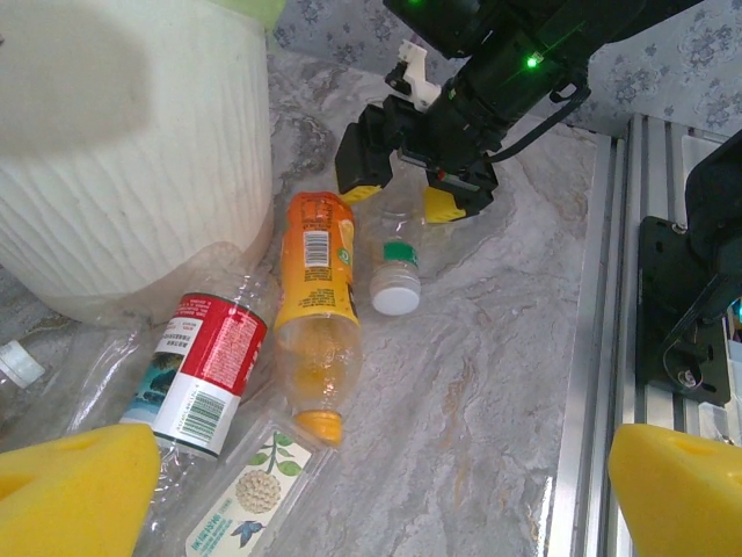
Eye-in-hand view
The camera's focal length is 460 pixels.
- Which side of the image has the red-labelled bottle at (x=197, y=366) in it, right or left?
- left
- Turning the picture a quarter turn counterclockwise, is the orange bottle at (x=313, y=302) then above or below the red-labelled bottle at (x=197, y=366)?
- above
- Which direction in the picture, right or left, would the orange bottle at (x=313, y=302) travel if it were pushed directly toward the gripper?
- right
- If a banner gradually covered the image from the top down, which of the flower label at (x=249, y=493) or the orange bottle at (x=313, y=302) would be hidden first?
- the orange bottle
- If you stood behind the camera looking the way it points, which hand would be on the side of the flower label at (x=249, y=493): right or left?
- left
- If a banner gradually covered the image from the top down, which of the flower label at (x=249, y=493) or the red-labelled bottle at (x=197, y=366) would be hidden first?
- the red-labelled bottle
